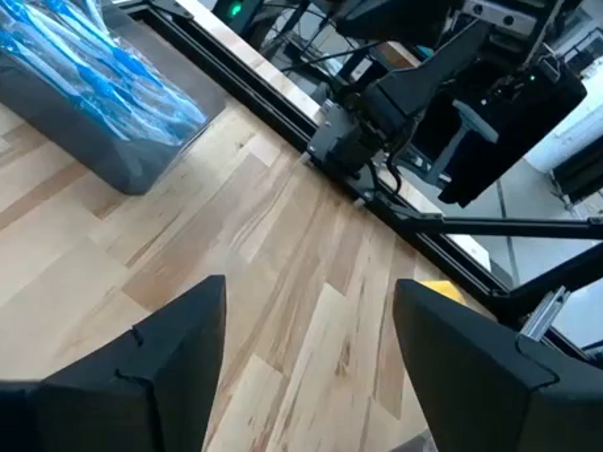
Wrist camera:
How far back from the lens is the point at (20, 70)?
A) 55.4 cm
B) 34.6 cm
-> B
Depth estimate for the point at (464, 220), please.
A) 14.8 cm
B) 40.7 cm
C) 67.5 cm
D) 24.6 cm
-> C
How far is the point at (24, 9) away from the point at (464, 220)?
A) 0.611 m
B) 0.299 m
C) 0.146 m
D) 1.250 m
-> A
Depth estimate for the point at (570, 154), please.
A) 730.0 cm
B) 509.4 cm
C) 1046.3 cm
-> B
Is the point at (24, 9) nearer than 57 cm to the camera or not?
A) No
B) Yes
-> B
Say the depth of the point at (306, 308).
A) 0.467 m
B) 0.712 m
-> A
